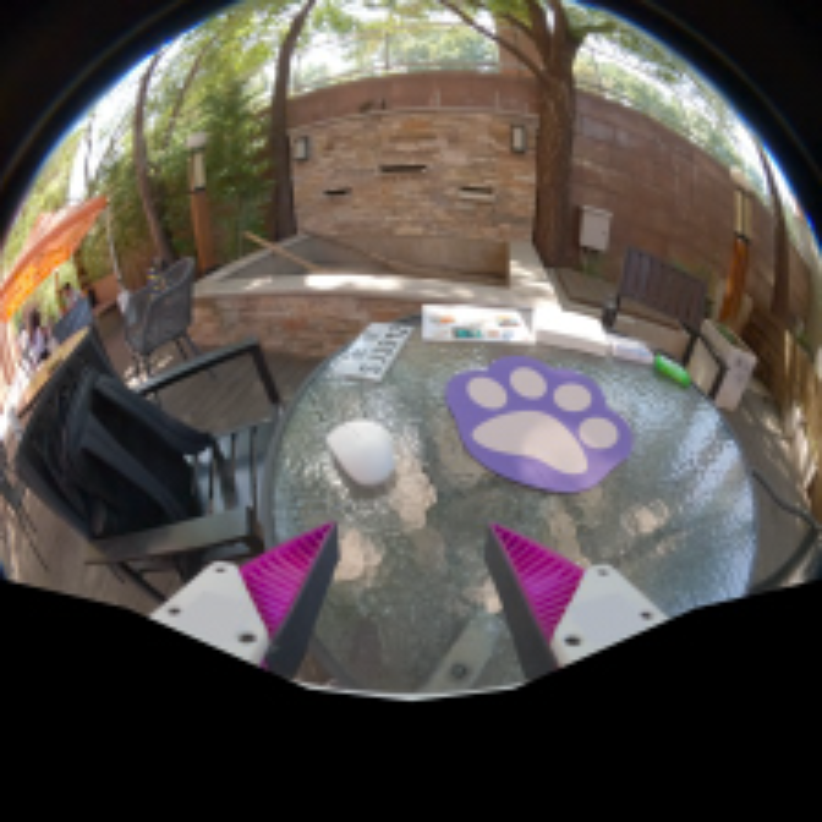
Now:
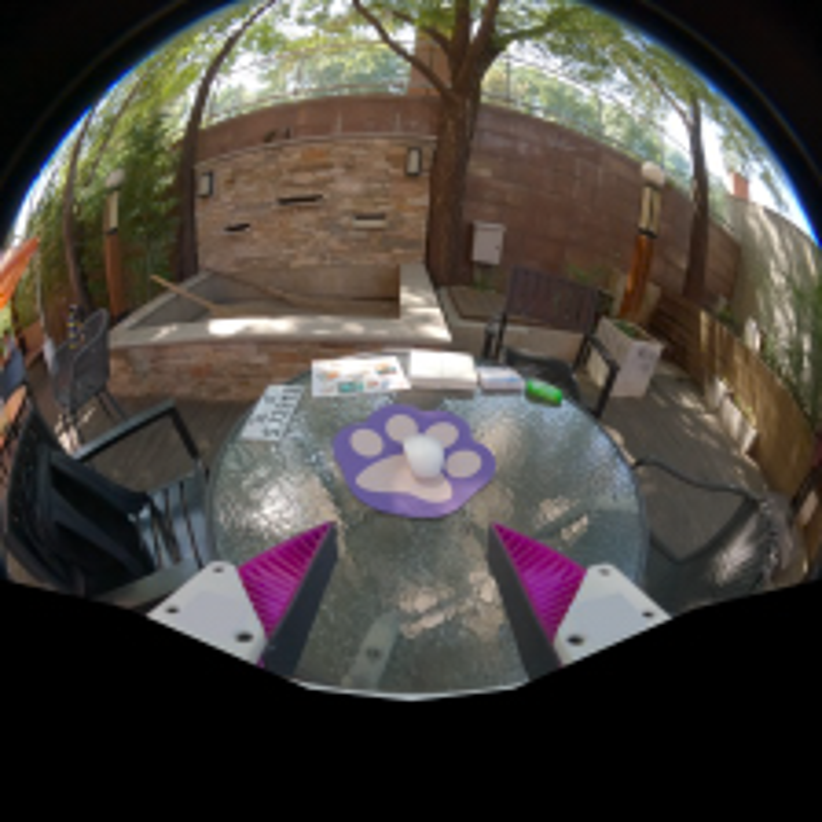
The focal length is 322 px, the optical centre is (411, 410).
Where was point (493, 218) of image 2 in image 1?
[599, 204]
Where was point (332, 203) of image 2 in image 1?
[436, 174]
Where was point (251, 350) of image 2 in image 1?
[350, 306]
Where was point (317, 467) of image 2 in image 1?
[420, 419]
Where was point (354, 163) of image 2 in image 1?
[457, 135]
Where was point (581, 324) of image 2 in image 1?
[691, 319]
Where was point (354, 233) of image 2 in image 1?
[460, 204]
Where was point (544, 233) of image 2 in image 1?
[649, 225]
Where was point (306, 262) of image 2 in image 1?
[411, 230]
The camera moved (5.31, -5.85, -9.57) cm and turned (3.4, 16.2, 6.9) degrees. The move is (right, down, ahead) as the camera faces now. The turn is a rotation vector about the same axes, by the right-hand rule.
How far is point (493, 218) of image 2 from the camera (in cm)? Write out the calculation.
Same point in image 1: (599, 204)
Lens distortion: too large to triangulate
Depth ≈ 294.9 cm
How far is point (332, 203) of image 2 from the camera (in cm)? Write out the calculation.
Same point in image 1: (436, 174)
Lens distortion: too large to triangulate
Depth ≈ 262.5 cm
